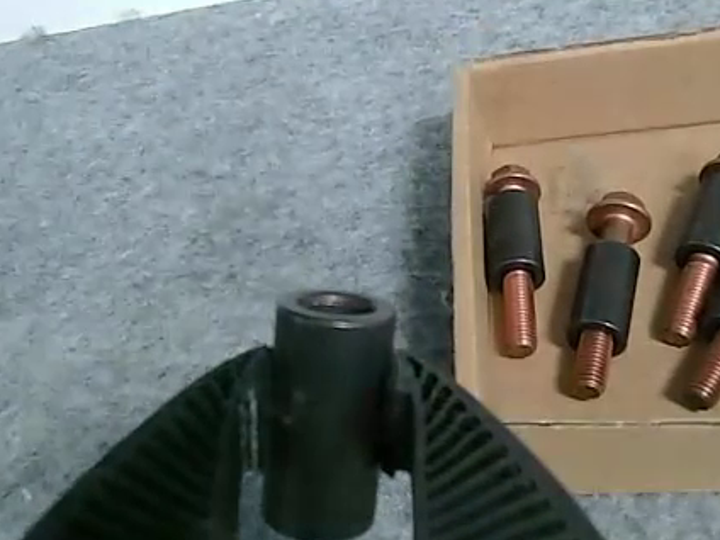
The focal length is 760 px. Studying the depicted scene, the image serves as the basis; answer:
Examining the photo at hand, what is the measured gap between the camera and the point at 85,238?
1.060 feet

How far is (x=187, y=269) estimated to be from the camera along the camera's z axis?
0.972 ft

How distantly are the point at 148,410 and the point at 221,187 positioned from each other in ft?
0.36

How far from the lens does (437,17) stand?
1.269ft

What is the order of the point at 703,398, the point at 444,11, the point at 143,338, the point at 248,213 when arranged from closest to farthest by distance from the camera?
1. the point at 703,398
2. the point at 143,338
3. the point at 248,213
4. the point at 444,11

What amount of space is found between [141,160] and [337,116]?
3.67 inches

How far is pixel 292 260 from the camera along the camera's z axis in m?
0.29

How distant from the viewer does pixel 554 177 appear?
286 millimetres

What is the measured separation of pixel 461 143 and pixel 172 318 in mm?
121

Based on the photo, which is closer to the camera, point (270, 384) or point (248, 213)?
point (270, 384)

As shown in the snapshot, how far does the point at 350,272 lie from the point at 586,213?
0.09 metres

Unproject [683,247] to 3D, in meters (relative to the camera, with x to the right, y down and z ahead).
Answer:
(0.101, -0.007, 0.238)

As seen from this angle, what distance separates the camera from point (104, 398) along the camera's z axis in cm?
26.2

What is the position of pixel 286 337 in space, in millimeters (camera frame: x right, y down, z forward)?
(-12, 11, 123)

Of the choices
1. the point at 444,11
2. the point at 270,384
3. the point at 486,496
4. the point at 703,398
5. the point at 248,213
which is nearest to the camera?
the point at 486,496

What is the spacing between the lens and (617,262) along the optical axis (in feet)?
0.77

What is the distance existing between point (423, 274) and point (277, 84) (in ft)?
0.51

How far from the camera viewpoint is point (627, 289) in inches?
9.11

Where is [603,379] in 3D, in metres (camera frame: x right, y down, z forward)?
(0.070, 0.031, 0.220)

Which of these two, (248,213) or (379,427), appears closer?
(379,427)

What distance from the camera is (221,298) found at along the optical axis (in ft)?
0.93

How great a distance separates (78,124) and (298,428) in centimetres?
31.1

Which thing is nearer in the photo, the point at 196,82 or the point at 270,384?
the point at 270,384
